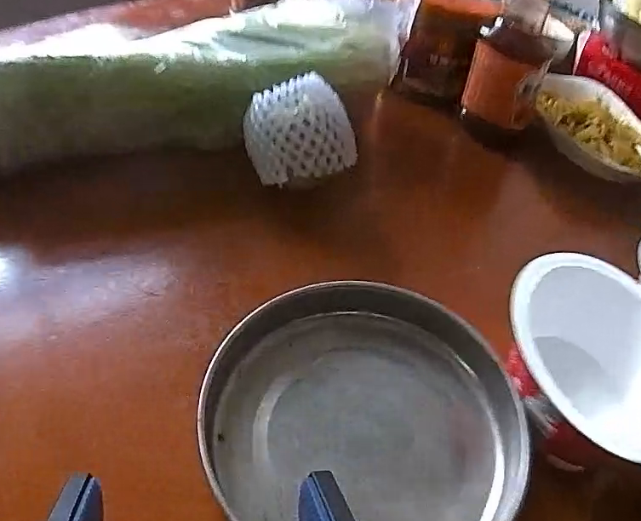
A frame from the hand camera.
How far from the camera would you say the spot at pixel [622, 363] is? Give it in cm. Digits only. 24.4
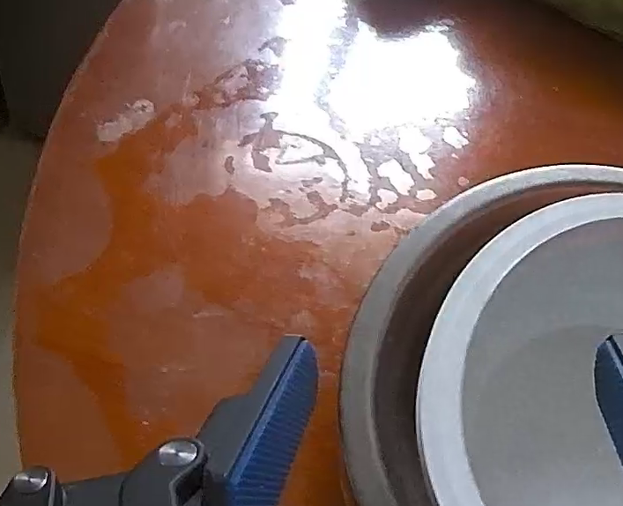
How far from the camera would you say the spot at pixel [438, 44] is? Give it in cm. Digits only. 31.6
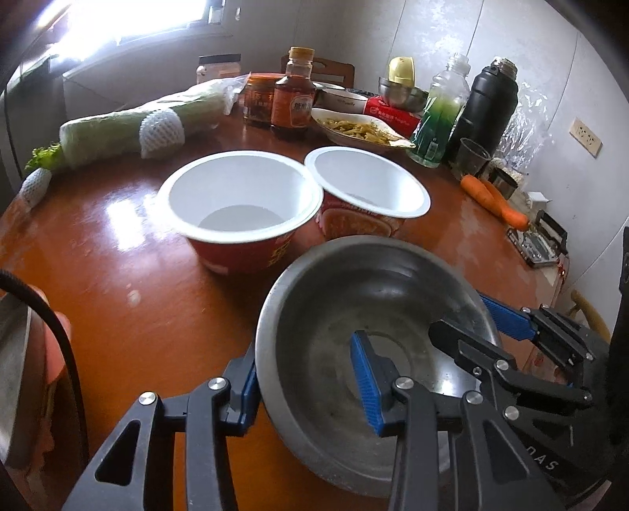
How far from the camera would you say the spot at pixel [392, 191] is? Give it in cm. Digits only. 21.6
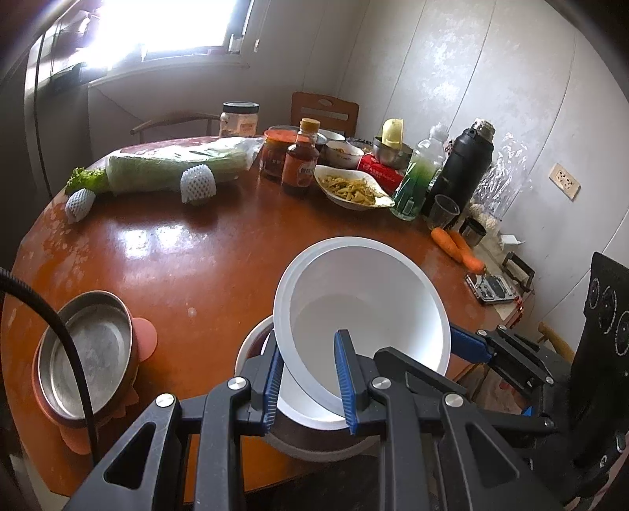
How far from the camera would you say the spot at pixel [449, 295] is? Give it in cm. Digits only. 37.2
